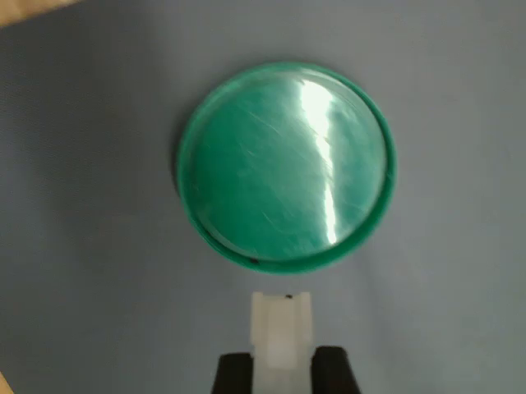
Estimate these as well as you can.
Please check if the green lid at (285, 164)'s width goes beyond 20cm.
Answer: Nope
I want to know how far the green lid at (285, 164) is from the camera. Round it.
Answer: 20cm
